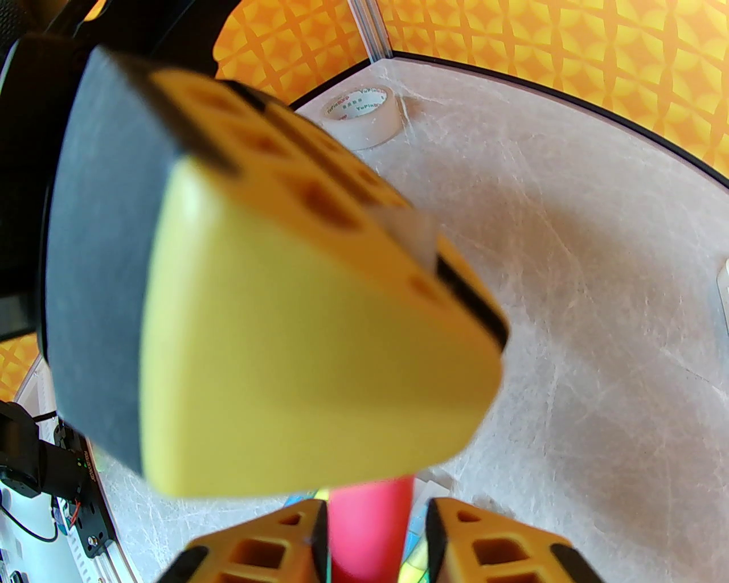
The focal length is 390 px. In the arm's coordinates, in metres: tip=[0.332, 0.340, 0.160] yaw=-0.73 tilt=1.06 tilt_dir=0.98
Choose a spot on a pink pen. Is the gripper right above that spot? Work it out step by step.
Pink pen: at (368, 547)
Going straight down, the gripper lands at: (376, 503)
Offset right in the picture ≈ 0.001 m
Offset up in the picture ≈ -0.011 m
Picture right, in the arm's axes = (cos(yaw), sin(yaw)) = (cos(-0.73), sin(-0.73)) = (0.745, -0.667)
Picture up, in the arm's axes = (-sin(yaw), cos(yaw)) = (0.667, 0.745)
Move = offset right * picture right + offset up * picture up = 0.001 * (0.745, -0.667) + (-0.011) * (0.667, 0.745) = (-0.007, -0.009) m
Goal = tip + move = (0.332, 0.340) + (-0.007, -0.009) = (0.325, 0.331) m
Distance to move = sqrt((-0.007)^2 + (-0.009)^2) = 0.011 m
Lined up (within 0.02 m)? 0.011 < 0.02, so yes
